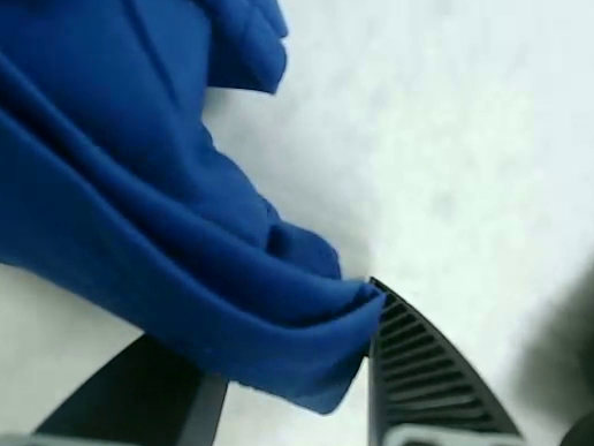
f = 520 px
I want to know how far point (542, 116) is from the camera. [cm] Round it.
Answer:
12
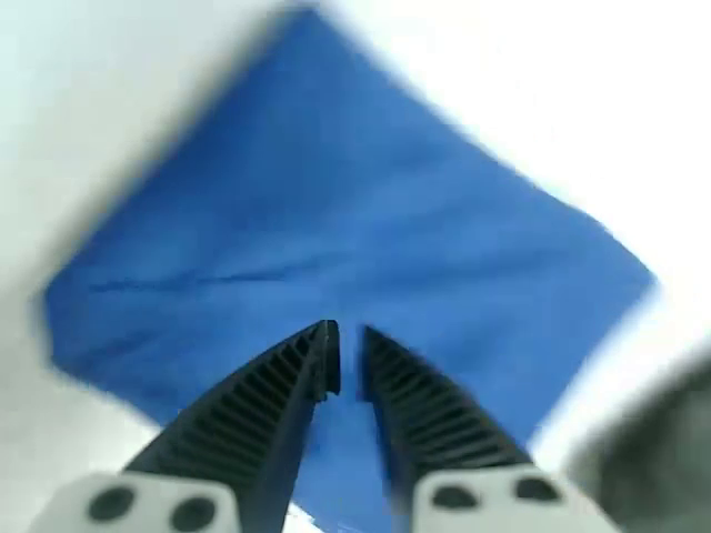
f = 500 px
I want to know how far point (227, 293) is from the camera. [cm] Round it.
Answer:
18
